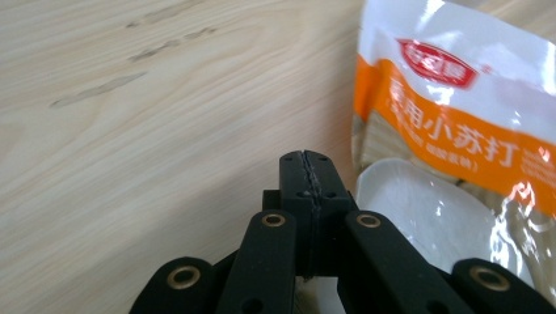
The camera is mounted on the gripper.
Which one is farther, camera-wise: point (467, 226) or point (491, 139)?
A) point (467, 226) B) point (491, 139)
B) point (491, 139)
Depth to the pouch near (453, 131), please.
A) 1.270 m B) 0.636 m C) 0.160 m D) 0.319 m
C) 0.160 m
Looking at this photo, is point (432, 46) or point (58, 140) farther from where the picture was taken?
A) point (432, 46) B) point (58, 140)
A) point (432, 46)
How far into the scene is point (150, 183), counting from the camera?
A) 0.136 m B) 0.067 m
A) 0.136 m
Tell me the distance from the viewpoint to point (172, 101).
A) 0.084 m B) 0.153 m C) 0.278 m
B) 0.153 m
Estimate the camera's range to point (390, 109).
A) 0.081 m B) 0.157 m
B) 0.157 m
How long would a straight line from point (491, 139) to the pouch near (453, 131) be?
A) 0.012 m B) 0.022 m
B) 0.022 m
